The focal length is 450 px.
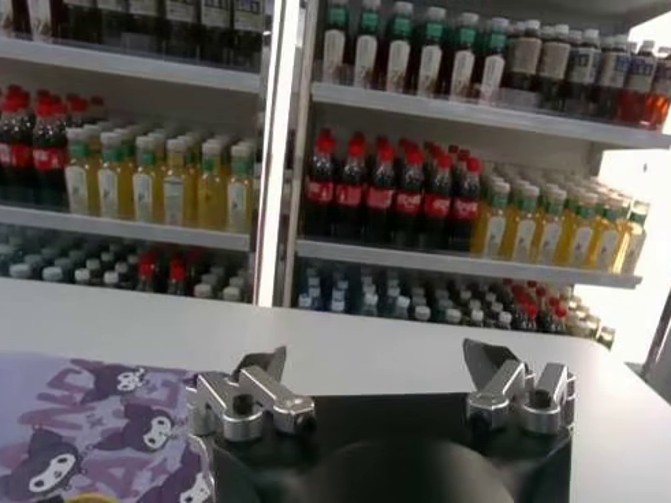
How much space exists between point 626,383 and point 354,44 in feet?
2.870

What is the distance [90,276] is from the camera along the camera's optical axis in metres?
1.147

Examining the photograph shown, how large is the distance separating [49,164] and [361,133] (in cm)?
75.4

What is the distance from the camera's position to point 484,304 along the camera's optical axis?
4.020 feet

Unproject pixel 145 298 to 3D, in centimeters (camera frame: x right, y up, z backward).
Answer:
(-22.4, -5.6, -55.2)

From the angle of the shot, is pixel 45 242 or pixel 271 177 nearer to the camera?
pixel 271 177

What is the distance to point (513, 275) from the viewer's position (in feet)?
3.590

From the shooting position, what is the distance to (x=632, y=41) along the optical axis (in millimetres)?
1019

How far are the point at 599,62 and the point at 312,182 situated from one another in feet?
2.362

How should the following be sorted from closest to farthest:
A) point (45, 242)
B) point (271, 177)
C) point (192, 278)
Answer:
point (271, 177), point (192, 278), point (45, 242)

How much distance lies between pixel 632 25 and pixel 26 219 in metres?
1.670

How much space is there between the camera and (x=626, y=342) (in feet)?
5.329

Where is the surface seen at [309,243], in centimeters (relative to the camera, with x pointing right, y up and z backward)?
(-5.9, 1.7, -106.9)

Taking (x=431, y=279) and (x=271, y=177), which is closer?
(x=271, y=177)

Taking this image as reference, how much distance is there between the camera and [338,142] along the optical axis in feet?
4.396

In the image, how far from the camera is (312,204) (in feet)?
3.525

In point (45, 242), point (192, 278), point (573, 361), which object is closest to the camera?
point (573, 361)

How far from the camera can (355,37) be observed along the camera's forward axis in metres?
1.025

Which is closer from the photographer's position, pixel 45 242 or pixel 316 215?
pixel 316 215

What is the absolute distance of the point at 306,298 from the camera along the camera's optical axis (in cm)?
115.4

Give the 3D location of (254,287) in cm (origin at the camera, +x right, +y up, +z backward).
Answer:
(-17.4, -7.9, -100.4)

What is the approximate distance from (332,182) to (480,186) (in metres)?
0.369

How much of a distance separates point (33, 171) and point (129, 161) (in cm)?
21.0
